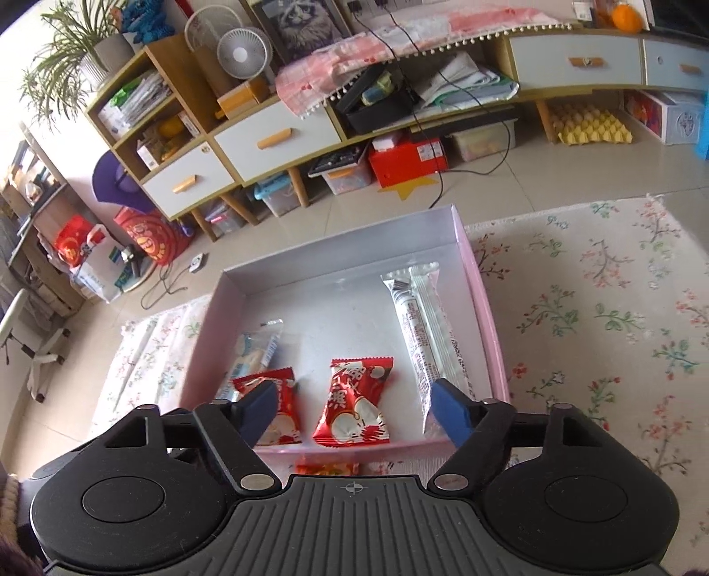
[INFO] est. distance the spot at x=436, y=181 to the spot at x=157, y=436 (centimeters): 98.9
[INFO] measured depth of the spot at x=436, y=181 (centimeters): 92.1
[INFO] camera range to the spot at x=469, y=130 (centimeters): 83.5
